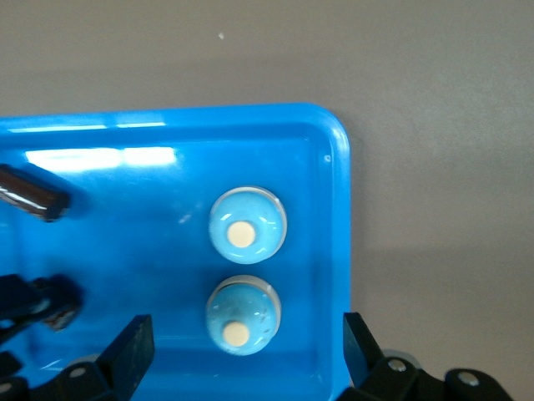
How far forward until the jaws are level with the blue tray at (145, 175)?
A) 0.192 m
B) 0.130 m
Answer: B)
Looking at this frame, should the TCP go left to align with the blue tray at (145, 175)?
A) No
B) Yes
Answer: B)
